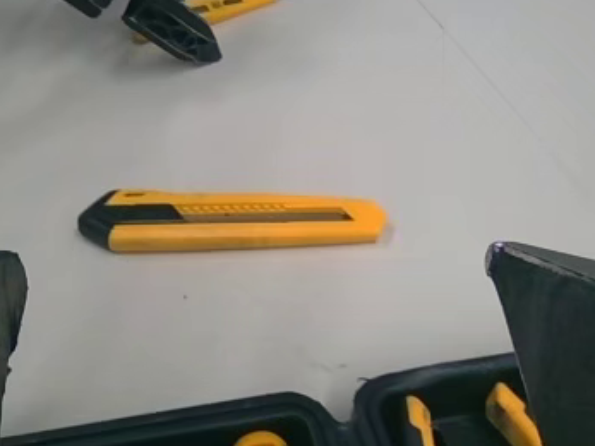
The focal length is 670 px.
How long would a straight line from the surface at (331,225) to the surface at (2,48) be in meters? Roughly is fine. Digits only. 0.25
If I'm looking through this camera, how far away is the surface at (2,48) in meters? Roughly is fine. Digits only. 0.40
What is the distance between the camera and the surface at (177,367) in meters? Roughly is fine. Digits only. 0.26
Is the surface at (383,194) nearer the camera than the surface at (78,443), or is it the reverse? surface at (78,443)
